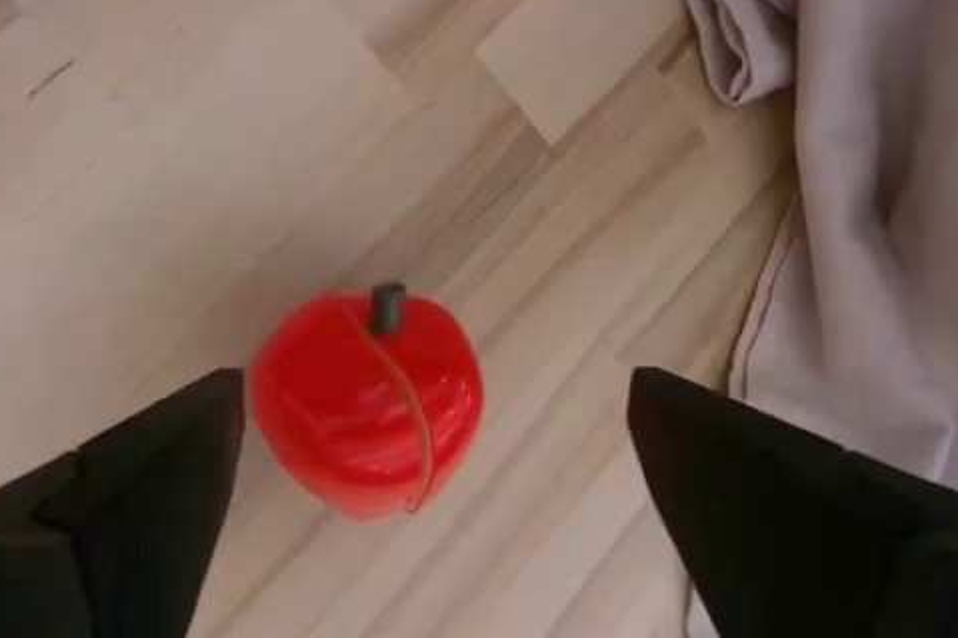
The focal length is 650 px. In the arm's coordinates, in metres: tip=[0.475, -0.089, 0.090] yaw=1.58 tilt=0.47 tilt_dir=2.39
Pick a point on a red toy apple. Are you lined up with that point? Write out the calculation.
Red toy apple: at (365, 387)
Where the gripper would land: (362, 356)
Gap right in the image ≈ 0.000 m
Gap up in the image ≈ -0.007 m
Image right, in the arm's axes = (cos(yaw), sin(yaw)) = (cos(1.58), sin(1.58)) = (-0.009, 1.000)
Image up, in the arm's axes = (-sin(yaw), cos(yaw)) = (-1.000, -0.009)
Move = gap right · image right + gap up · image up = 0.000 · (-0.009, 1.000) + (-0.007) · (-1.000, -0.009) = (0.007, 0.000) m
Goal = tip + move = (0.475, -0.089) + (0.007, 0.000) = (0.482, -0.089) m
Distance to move = √(0.007² + 0.000²) = 0.007 m
Lined up (within 0.02 m)? 0.007 < 0.02, so yes
